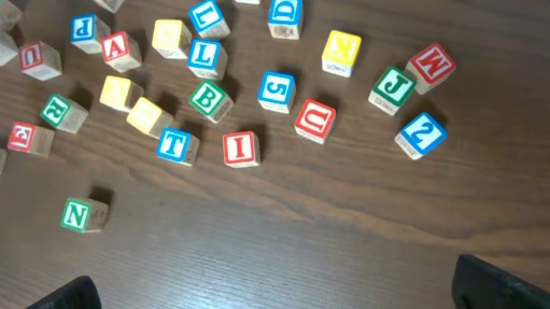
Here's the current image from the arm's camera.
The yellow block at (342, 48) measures three centimetres across.
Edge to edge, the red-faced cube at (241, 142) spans three centimetres.
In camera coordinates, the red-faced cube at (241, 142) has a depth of thirty-three centimetres.
